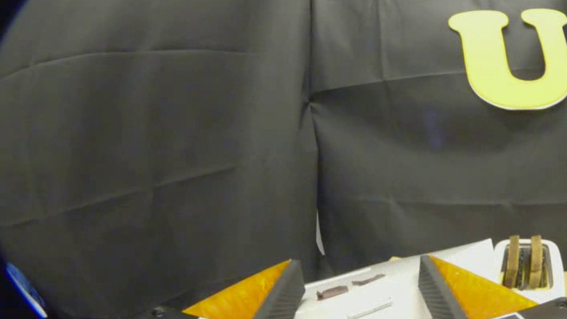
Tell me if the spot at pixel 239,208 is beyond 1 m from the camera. Nope
